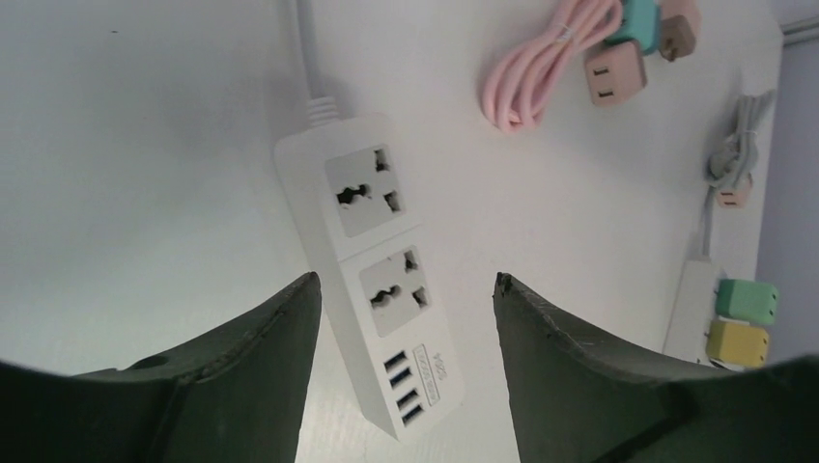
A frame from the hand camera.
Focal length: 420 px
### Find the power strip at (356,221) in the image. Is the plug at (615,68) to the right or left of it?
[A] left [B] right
[B] right

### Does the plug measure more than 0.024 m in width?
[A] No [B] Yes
[B] Yes

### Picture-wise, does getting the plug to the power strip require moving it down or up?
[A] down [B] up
[A] down

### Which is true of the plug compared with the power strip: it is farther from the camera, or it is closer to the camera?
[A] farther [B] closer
[A] farther

